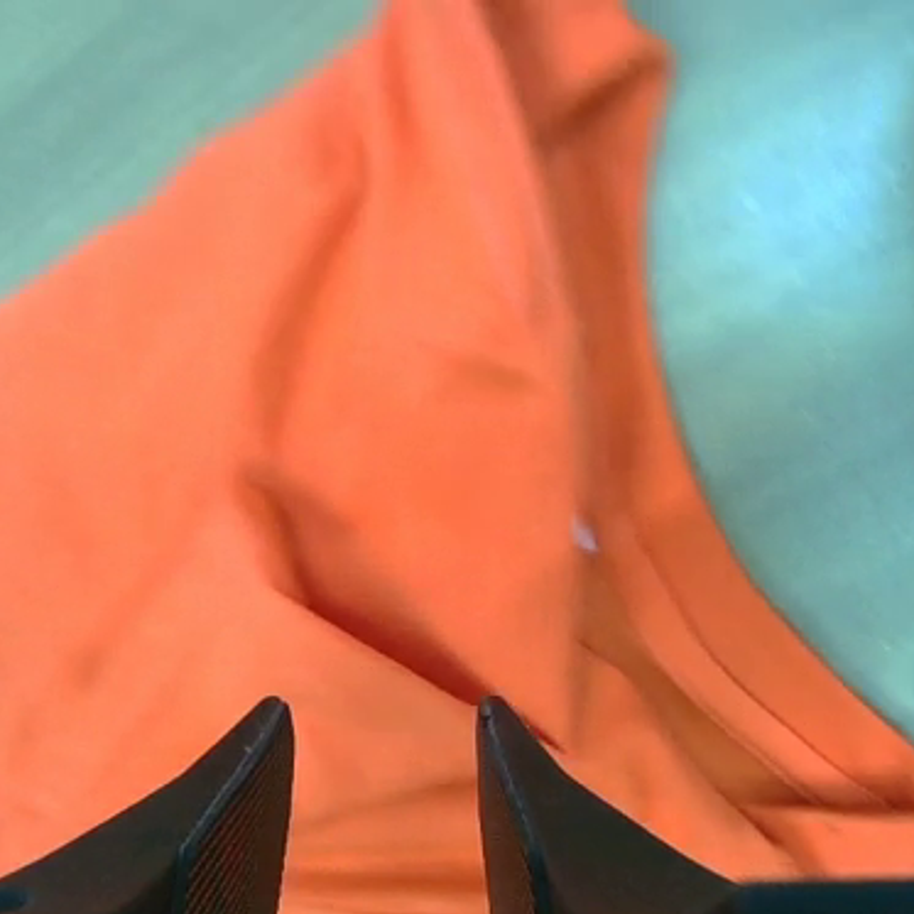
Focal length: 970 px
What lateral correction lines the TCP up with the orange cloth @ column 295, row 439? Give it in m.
Left 0.024 m.
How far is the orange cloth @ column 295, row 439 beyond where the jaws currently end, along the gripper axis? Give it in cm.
10.2 cm.
